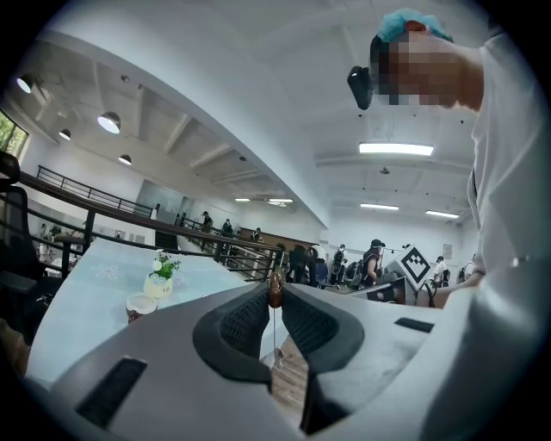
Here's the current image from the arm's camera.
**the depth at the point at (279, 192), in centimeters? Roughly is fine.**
668 centimeters.

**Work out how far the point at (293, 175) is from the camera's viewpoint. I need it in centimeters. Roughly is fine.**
287 centimeters.

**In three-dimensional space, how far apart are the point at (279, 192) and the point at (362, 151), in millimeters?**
4884 millimeters.

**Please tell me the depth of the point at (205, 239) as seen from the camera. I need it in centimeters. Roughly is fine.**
144 centimeters.

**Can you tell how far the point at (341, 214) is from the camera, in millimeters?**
5931 millimeters.

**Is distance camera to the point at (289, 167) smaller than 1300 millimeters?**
No.

